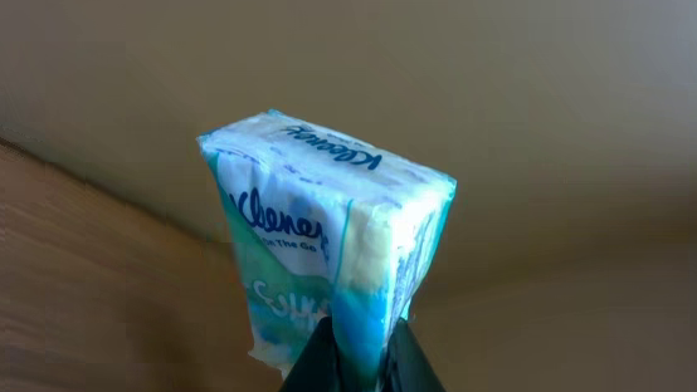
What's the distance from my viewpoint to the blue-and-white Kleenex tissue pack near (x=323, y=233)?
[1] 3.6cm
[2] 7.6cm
[2] 7.6cm
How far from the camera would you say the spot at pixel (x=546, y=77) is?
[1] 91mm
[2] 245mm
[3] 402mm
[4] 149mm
[2] 245mm
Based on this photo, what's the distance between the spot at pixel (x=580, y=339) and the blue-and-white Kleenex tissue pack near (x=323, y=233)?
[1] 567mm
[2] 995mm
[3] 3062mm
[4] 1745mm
[1] 567mm
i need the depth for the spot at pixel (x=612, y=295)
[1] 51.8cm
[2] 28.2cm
[1] 51.8cm
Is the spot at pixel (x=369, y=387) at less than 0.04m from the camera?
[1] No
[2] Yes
[1] No
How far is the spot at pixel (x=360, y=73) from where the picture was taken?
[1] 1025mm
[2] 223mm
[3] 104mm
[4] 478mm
[2] 223mm
